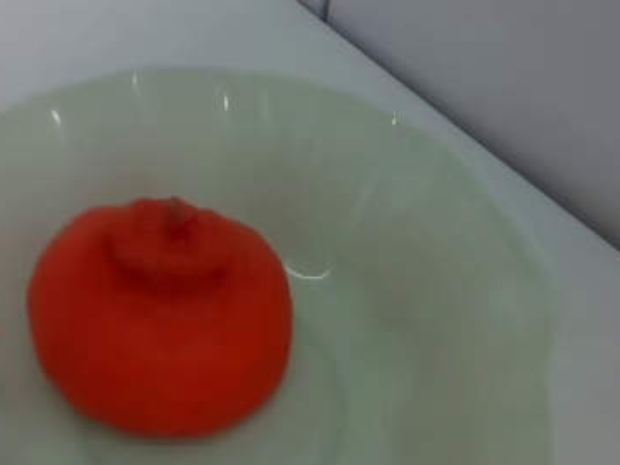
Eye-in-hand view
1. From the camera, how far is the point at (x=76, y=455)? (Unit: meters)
0.339
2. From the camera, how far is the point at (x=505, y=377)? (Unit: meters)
0.364
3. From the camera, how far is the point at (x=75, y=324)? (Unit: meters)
0.325
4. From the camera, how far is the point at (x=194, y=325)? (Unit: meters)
0.324
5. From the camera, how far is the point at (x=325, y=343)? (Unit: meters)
0.378
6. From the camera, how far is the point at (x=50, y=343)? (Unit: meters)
0.331
